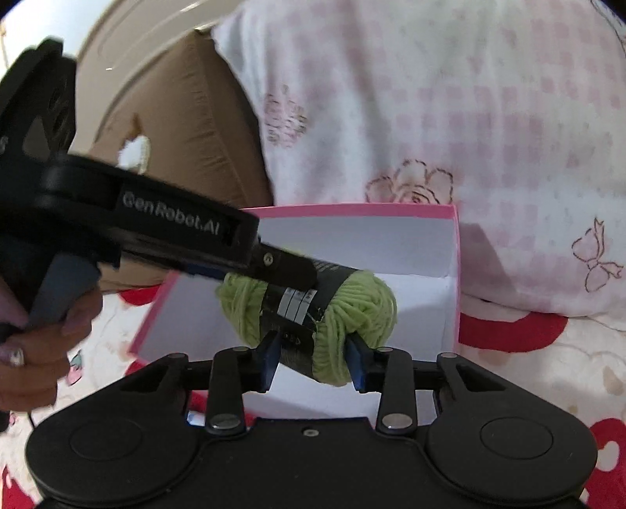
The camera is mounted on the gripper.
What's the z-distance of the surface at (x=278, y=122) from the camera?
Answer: 11.9 in
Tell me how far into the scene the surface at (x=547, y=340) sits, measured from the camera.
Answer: 8.8 in
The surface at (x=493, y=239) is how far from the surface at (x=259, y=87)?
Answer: 12.1 in
